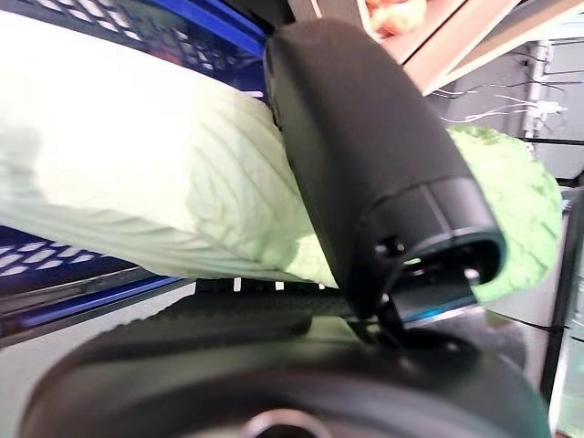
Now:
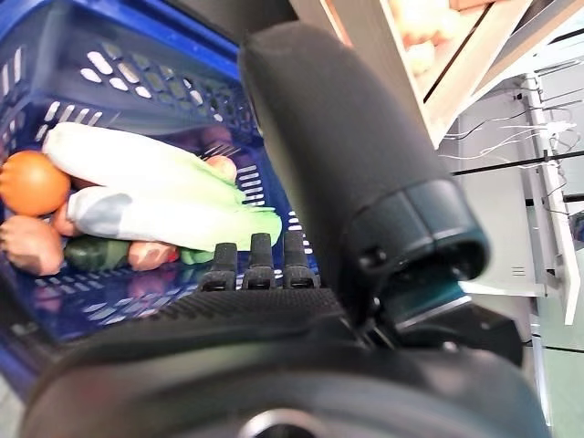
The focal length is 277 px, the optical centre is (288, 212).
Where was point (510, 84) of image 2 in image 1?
[523, 47]
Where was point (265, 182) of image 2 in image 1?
hidden
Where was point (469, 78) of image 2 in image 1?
[445, 59]
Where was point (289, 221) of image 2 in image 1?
hidden
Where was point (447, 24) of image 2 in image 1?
out of view
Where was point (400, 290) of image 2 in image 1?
on the gripper
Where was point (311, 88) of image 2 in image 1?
moved
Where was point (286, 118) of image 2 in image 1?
on the gripper
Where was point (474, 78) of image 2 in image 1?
[450, 60]
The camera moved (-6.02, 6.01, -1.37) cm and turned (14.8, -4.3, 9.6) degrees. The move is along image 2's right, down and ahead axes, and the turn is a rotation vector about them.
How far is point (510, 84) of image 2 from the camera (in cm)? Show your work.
In image 1: (523, 47)
Lens distortion: small
With the camera's turn undone = (523, 47) rotated by (-14.8, 4.3, -9.6) degrees = (504, 91)
Disparity in y = 91 - 84 = 7 px, too small to triangulate
Depth by eye ~ 207.1 cm
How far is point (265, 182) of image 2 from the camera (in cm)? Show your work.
In image 1: hidden, so can't triangulate
Depth by eye ~ 53.8 cm
